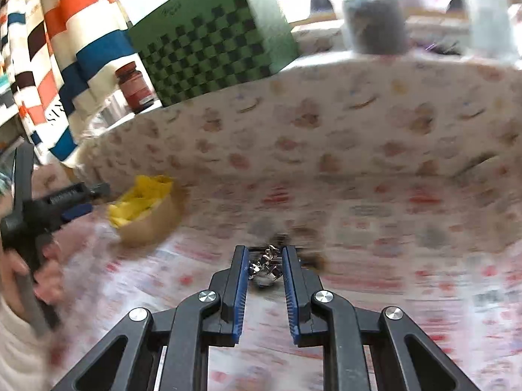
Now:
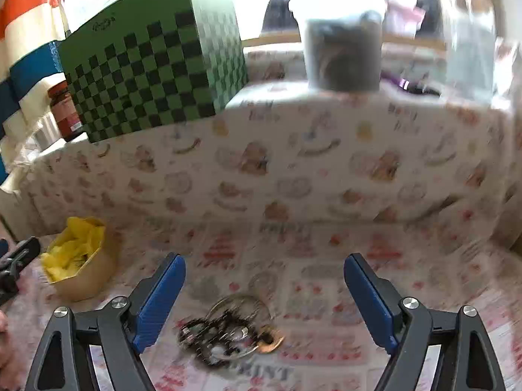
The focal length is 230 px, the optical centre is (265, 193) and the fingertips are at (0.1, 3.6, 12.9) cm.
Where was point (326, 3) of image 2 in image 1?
out of view
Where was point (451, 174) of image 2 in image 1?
[483, 129]
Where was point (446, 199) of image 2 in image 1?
[483, 155]
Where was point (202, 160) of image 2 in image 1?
[263, 117]
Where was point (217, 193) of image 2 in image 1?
[276, 146]
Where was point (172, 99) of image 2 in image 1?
[235, 65]
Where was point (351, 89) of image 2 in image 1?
[384, 52]
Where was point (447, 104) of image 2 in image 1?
[468, 62]
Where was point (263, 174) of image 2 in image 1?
[316, 126]
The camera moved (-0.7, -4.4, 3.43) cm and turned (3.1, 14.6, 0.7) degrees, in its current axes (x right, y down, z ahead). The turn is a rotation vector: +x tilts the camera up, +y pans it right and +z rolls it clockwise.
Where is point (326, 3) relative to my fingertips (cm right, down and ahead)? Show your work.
Match in image 1: out of view, so can't triangulate
Estimated depth ≈ 14.4 cm
Right of the camera ≈ 5.3 cm
Down from the camera ≈ -16.5 cm
From the fingertips = (right, down, depth) - fingertips = (5.3, -16.5, 14.4) - (0.1, 3.6, 12.9) = (5.2, -20.1, 1.5) cm
Between the fingers? no
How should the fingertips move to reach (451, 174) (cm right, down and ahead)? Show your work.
Match in image 1: (483, 129)
Lens distortion: too large to triangulate
Estimated depth ≈ 19.2 cm
Right of the camera ≈ 20.5 cm
Down from the camera ≈ -2.1 cm
From the fingertips = (right, down, depth) - fingertips = (20.5, -2.1, 19.2) - (0.1, 3.6, 12.9) = (20.4, -5.7, 6.3) cm
Between the fingers? no
